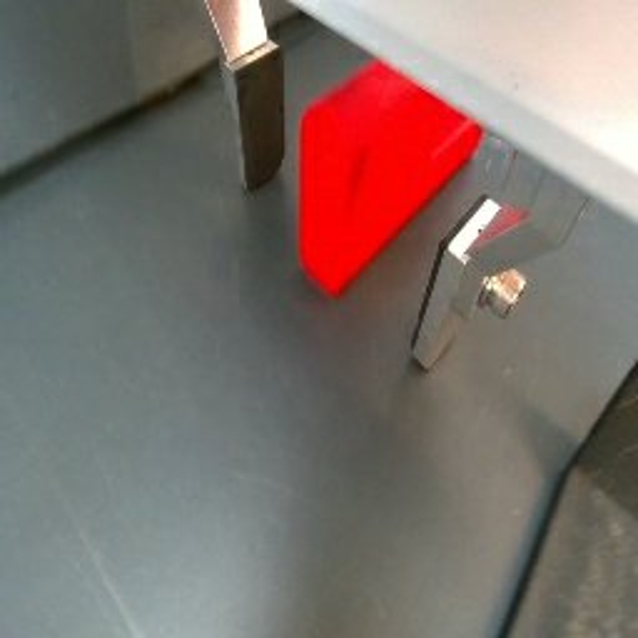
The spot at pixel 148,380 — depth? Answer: About 4.9 inches from the camera.
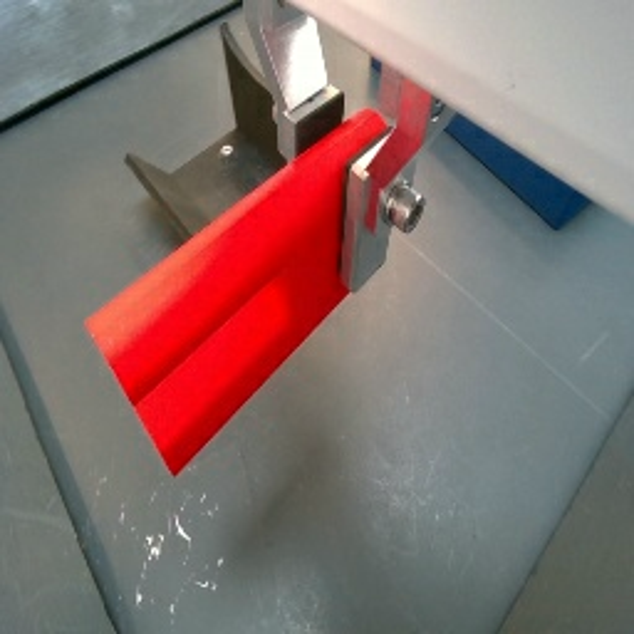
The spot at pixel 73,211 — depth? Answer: About 12.7 inches from the camera.
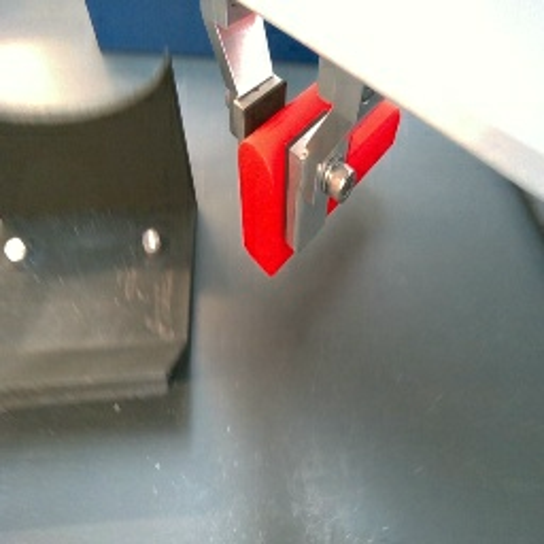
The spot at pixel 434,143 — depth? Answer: About 9.4 inches from the camera.
